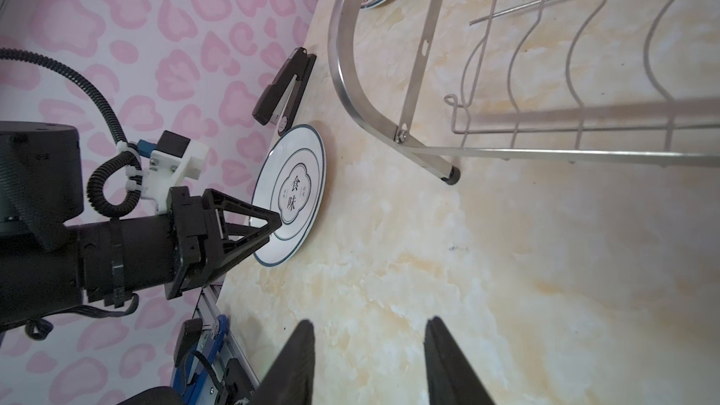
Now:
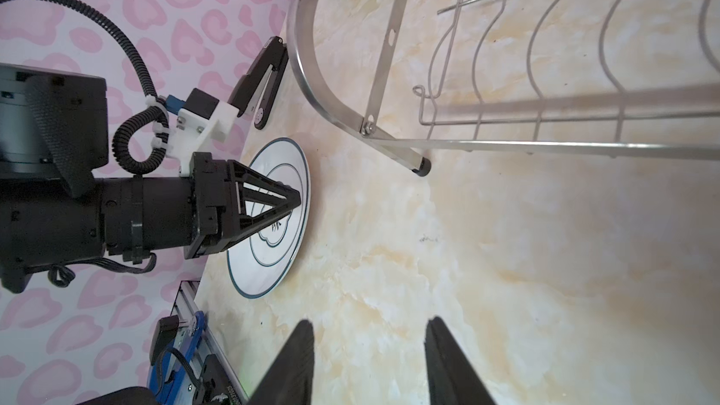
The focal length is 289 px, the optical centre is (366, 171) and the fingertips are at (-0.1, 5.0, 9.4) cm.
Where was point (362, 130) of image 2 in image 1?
[396, 138]
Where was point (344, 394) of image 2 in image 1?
[371, 402]
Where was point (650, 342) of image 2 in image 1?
[703, 359]
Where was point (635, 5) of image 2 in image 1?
[677, 14]
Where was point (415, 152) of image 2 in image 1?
[445, 160]
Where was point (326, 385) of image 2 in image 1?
[352, 392]
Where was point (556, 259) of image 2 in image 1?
[596, 271]
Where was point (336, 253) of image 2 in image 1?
[362, 260]
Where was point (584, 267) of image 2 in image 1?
[628, 279]
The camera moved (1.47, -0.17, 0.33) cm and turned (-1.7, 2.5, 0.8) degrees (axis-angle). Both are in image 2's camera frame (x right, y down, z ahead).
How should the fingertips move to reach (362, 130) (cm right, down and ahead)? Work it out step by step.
In image 1: (396, 138)
Lens distortion: small
Corrected for the turn = (396, 138) rotated by (1.7, -2.5, -0.8) degrees = (383, 129)
Shift in x = 383 − 362 = 21 px
Pixels from centre = 383 − 366 = 17 px
Depth = (focal length × move right − pixels from centre × move ahead) / shift = (289 × 1.47 − 17 × 0.33) / 21 = (424.83 − 5.61) / 21 = 419.22 / 21 = 20.0 cm
Right of the camera = (x − centre x) × depth / focal length = (362 − 366) × 20.0 / 289 = -0.3 cm
Down from the camera = (y − centre y) × depth / focal length = (130 − 171) × 20.0 / 289 = -2.8 cm
From the fingertips = (right, down, depth) − fingertips = (-0.3, -2.8, 20.0) − (-0.1, 5.0, 9.4) = (-0.2, -7.8, 10.6) cm
Between the fingers? no
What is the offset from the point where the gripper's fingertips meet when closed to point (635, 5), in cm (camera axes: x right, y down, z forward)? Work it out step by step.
In image 1: (677, 14)
Lens distortion: small
Corrected for the turn = (677, 14) rotated by (1.7, -2.5, -0.8) degrees = (654, 6)
Shift in x = 654 − 635 = 19 px
Pixels from centre = 654 − 366 = 288 px
Depth = (focal length × move right − pixels from centre × move ahead) / shift = (289 × 1.47 − 288 × 0.33) / 19 = (424.83 − 95.04) / 19 = 329.79 / 19 = 17.4 cm
Right of the camera ≈ 16.3 cm
Down from the camera ≈ -9.4 cm
From the fingertips = (right, down, depth) − fingertips = (16.3, -9.4, 17.4) − (-0.1, 5.0, 9.4) = (16.4, -14.4, 8.0) cm
Between the fingers? no
